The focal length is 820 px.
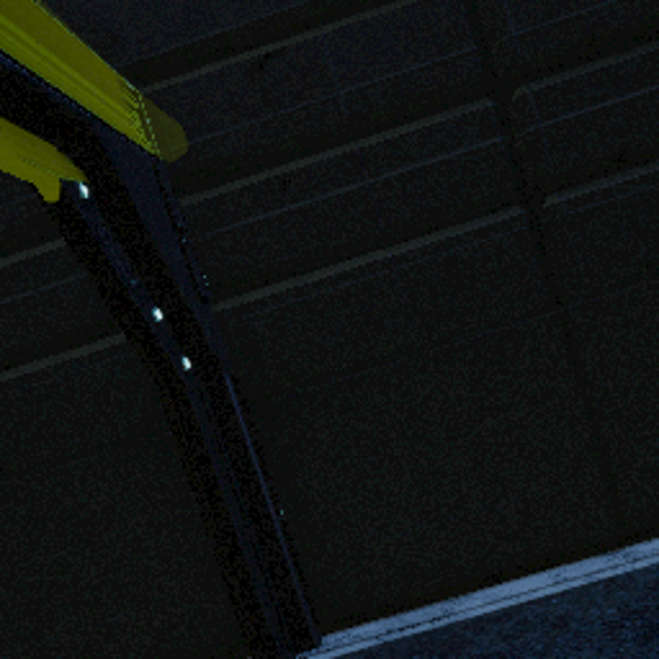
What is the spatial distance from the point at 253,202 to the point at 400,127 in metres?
1.39

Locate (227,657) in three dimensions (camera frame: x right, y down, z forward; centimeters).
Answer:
(-95, 310, 752)

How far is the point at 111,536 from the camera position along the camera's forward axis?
25.2 feet

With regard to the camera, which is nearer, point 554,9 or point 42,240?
point 554,9

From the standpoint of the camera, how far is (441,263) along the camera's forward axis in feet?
23.4

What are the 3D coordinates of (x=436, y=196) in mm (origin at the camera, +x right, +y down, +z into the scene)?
(934, -1071, 7166)

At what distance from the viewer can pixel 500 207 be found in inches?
287

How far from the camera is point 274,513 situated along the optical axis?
23.0 ft

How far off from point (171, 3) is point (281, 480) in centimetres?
407

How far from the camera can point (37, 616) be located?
777 centimetres

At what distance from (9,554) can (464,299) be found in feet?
15.8

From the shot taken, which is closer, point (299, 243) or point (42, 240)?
point (299, 243)

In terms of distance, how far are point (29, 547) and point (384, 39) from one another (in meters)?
5.48

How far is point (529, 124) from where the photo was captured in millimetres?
7090

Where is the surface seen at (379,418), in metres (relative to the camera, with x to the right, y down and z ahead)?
(0.47, 0.82, 7.38)

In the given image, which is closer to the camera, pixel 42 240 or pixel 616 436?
pixel 616 436

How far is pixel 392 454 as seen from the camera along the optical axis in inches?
289

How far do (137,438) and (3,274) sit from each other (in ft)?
5.84

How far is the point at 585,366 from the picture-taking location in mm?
7132

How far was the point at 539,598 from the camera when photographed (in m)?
6.24

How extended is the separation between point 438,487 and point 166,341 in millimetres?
2674
